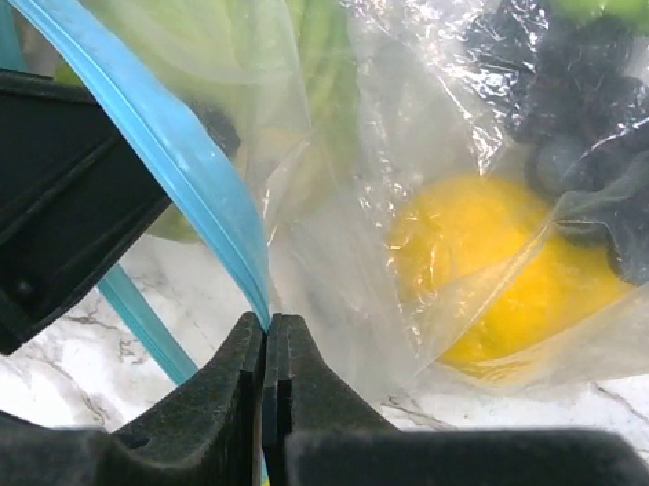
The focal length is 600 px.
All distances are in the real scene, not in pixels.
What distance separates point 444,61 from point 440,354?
0.376 feet

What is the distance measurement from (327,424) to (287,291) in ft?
0.627

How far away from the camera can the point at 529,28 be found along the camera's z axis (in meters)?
0.214

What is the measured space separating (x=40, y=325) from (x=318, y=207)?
0.142 meters

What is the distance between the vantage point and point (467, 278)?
0.704 ft

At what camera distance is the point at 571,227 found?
196 mm

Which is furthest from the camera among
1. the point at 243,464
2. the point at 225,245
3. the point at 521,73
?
the point at 521,73

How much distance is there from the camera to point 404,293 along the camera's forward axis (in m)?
0.234

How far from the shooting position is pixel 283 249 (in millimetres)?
268

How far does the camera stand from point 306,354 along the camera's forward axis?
0.112 m

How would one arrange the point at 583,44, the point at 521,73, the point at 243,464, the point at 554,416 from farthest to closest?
the point at 554,416 → the point at 521,73 → the point at 583,44 → the point at 243,464

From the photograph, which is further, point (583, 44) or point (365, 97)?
point (365, 97)

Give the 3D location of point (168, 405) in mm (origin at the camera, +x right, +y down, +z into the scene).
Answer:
(-23, 24, 88)

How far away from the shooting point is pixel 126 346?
325 mm

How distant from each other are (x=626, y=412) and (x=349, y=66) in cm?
18.1

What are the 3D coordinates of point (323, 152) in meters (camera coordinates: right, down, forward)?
(-0.001, -0.039, 0.258)

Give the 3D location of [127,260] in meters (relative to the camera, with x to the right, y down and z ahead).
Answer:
(-0.106, 0.010, 0.315)

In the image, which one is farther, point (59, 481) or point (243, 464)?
point (243, 464)

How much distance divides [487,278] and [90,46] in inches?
5.82

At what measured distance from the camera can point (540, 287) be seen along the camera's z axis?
0.207m

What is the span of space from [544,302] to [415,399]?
0.089 m

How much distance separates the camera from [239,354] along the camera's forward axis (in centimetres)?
11.1

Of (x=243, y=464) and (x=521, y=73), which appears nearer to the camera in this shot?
(x=243, y=464)
